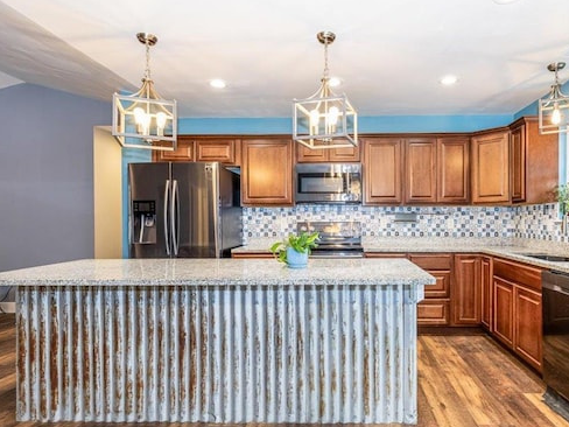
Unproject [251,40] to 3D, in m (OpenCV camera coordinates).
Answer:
(-0.23, -1.22, 2.76)

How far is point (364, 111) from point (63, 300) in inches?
136

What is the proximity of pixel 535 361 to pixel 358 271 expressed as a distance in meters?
1.77

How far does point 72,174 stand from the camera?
16.0 feet

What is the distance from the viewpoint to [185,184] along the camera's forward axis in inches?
156

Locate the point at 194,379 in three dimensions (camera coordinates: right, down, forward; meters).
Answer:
(-0.52, 0.97, 2.29)

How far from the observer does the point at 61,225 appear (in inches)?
194

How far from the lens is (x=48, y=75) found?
13.4 feet

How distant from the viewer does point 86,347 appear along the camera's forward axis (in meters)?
2.33

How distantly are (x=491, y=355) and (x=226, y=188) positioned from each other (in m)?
3.03

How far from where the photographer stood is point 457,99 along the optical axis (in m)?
3.90

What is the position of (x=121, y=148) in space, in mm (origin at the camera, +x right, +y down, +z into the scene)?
(-2033, -814, 5055)

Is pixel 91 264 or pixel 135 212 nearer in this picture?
pixel 91 264

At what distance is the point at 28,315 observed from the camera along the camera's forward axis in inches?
93.0

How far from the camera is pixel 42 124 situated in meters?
4.93

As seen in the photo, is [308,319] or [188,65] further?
[188,65]

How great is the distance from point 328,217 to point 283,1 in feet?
8.98

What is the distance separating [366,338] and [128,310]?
1.38 metres

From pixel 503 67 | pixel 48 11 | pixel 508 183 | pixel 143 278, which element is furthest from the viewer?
pixel 508 183

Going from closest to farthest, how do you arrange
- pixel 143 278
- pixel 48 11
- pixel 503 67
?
pixel 143 278, pixel 48 11, pixel 503 67

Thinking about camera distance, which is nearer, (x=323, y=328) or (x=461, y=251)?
(x=323, y=328)

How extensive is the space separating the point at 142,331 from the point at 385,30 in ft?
7.97

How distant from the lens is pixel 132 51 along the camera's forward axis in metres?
3.01
